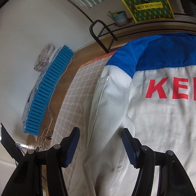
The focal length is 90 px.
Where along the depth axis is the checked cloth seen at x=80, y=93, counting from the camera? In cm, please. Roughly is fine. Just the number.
39
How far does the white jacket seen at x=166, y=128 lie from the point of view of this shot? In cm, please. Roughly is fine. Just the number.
13
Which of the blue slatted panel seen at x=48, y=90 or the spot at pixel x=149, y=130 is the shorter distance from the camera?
spot at pixel x=149, y=130
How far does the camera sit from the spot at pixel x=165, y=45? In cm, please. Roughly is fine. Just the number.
17
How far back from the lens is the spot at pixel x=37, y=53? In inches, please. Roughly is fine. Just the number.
68
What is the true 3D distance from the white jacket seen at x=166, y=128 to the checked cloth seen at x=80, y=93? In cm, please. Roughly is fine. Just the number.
33
